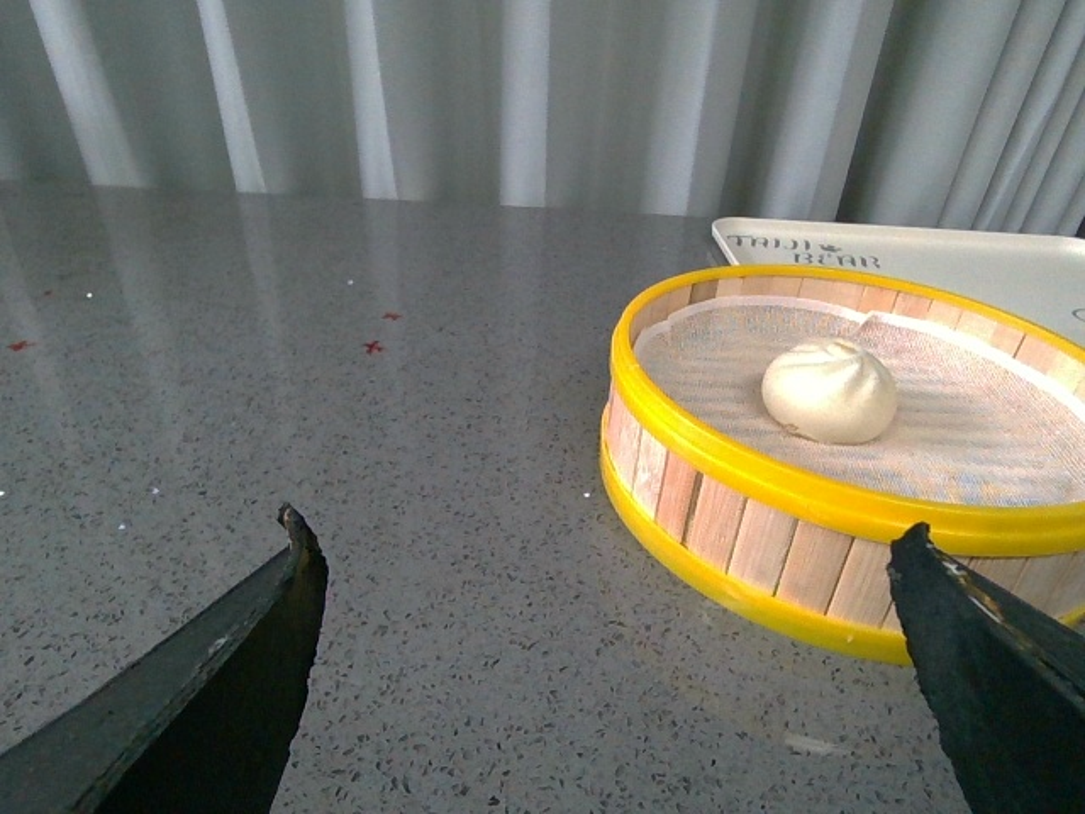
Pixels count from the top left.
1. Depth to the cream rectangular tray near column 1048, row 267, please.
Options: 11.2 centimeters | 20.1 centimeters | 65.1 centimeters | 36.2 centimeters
65.1 centimeters
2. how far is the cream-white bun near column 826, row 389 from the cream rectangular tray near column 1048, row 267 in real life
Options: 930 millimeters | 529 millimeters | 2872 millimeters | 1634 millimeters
529 millimeters
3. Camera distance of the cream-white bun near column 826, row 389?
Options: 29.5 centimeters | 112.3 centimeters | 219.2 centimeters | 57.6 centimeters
29.5 centimeters
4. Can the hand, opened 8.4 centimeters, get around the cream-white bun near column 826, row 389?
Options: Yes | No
Yes
